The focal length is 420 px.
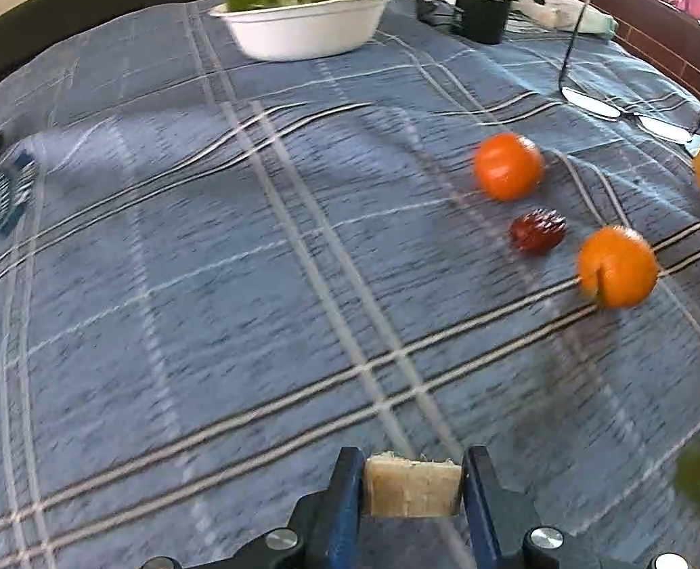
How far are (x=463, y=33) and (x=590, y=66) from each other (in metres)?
0.139

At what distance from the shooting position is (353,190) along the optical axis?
0.205m

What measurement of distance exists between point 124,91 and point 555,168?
34.6cm

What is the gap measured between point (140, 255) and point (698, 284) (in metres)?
0.292

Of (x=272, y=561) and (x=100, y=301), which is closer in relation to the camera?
(x=272, y=561)

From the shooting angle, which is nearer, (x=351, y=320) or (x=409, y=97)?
(x=351, y=320)

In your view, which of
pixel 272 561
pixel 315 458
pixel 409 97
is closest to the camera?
pixel 272 561

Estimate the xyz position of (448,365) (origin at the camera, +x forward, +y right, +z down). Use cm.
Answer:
(14.6, 3.6, 2.9)

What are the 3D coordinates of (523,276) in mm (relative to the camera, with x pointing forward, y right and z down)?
(172, 76, -5)

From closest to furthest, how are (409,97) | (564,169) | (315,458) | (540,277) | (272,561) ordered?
1. (272,561)
2. (315,458)
3. (540,277)
4. (564,169)
5. (409,97)

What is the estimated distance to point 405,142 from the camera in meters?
0.215

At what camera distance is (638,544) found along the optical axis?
9.7 cm

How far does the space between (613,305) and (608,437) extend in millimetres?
58

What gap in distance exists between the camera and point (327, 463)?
125 millimetres

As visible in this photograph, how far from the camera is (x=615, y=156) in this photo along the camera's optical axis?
23.7 centimetres

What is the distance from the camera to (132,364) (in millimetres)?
147

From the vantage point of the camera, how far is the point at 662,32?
68.8 cm

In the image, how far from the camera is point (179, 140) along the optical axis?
0.222m

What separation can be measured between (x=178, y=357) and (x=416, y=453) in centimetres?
9.5

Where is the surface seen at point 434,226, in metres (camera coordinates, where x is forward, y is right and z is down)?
(0.190, 0.038, -0.027)

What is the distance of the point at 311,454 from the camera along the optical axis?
0.126 metres

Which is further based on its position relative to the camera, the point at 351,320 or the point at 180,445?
the point at 351,320

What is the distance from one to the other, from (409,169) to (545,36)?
36.1 centimetres
